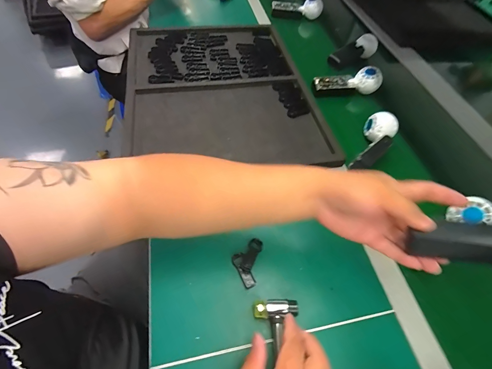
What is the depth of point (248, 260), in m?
0.40
